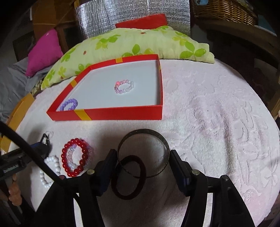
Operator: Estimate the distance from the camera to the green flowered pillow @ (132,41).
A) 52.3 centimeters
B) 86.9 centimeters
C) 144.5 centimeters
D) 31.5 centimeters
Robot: D)
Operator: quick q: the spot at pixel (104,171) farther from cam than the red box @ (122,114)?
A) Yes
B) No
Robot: B)
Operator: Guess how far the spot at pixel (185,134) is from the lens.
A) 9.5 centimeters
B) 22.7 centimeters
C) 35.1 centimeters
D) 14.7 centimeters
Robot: D)
